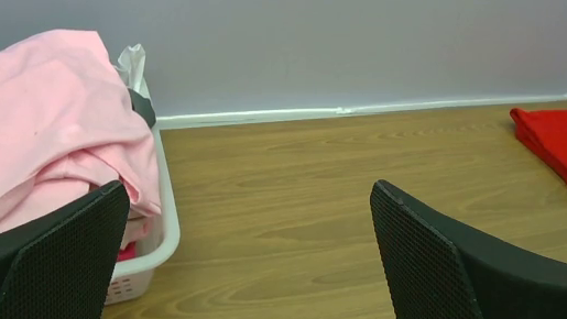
<question>On which side, left or right, of the fingers is the white basket at x=165, y=237? Tell me briefly.</question>
<answer>Left.</answer>
<question>find the forward offset of the pink shirt at x=20, y=127 from the fingertips along the approach axis
Tell me briefly.</question>
<answer>The pink shirt at x=20, y=127 is 16.5cm ahead.</answer>
<question>What side-to-side motion aligns the claw with the pink shirt at x=20, y=127? Tell me briefly.</question>
<answer>About 20.7cm to the left.</answer>
